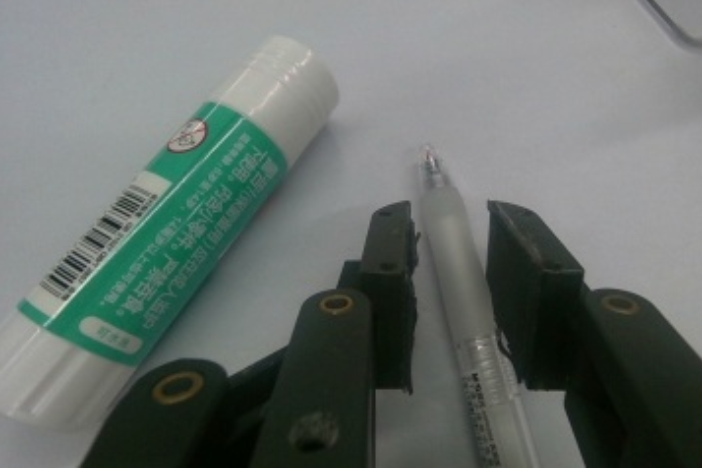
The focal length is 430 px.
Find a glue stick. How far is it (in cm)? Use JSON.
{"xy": [158, 236], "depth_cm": 8.7}
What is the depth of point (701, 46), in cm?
15.0
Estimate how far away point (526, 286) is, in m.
0.08
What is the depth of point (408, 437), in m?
0.10
